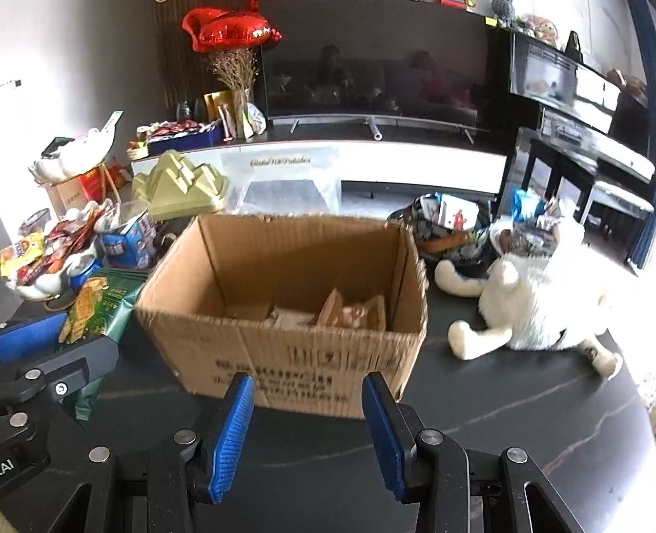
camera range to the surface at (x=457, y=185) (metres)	1.397
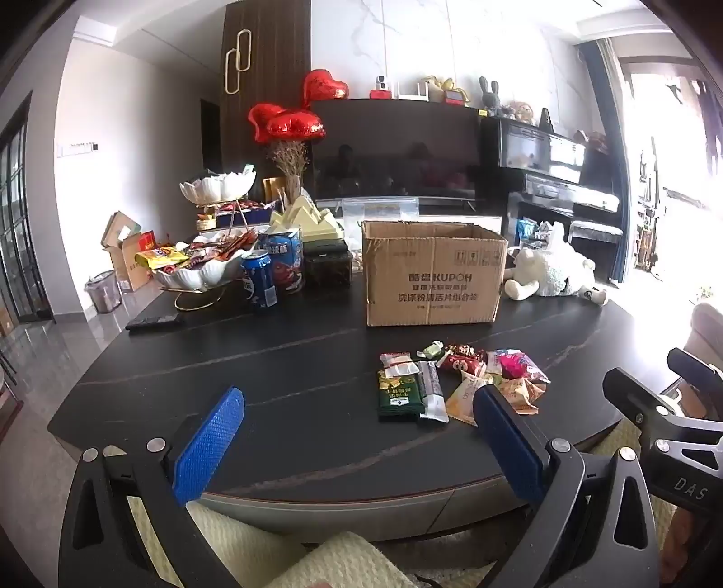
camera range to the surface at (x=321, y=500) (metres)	0.213
